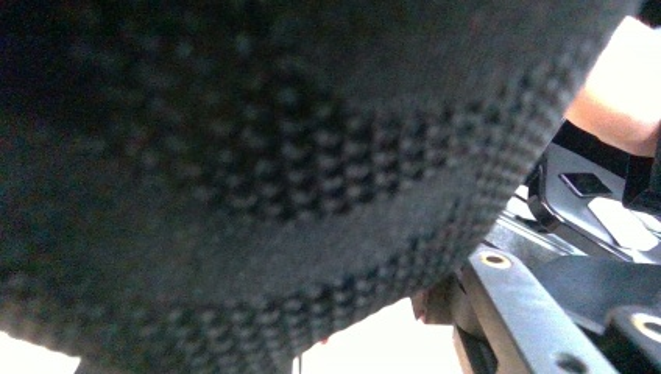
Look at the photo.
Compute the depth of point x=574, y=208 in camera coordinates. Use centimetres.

Approximately 68.5 cm

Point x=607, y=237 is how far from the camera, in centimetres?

Approximately 64.5 cm

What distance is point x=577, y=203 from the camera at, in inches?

Approximately 27.5 in

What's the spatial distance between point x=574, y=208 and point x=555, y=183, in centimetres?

Approximately 7.1 cm

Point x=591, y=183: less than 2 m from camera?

Yes

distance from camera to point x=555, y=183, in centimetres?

Approximately 73.3 cm

